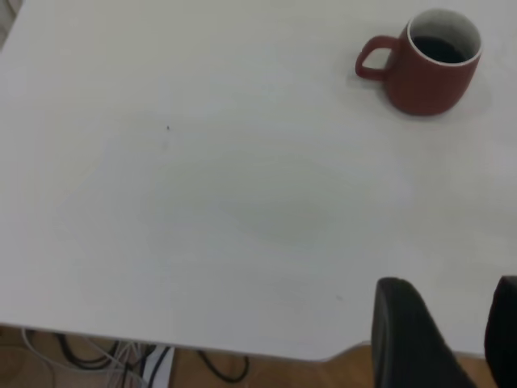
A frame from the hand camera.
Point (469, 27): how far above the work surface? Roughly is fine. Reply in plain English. Its height is 8 cm.
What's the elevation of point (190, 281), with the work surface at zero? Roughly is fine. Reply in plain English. It's 0 cm up.
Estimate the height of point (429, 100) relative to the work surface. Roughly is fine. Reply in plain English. Its height is 3 cm.
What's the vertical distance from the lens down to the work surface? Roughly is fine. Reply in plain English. It's 46 cm up.
